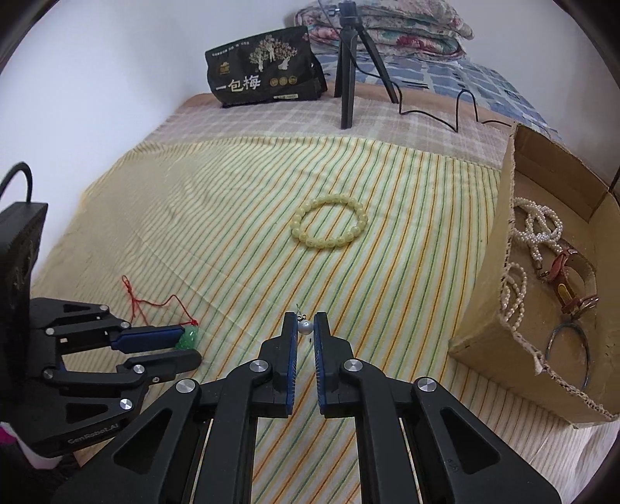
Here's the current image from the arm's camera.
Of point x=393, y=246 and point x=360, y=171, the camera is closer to point x=393, y=246.
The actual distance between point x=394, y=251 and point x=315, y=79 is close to 355 mm.
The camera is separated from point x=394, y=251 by 166 mm.
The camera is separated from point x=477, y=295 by 115 mm.
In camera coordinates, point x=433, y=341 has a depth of 127 mm.
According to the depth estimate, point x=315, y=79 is 335 mm from the camera.
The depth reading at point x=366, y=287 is 154 mm.
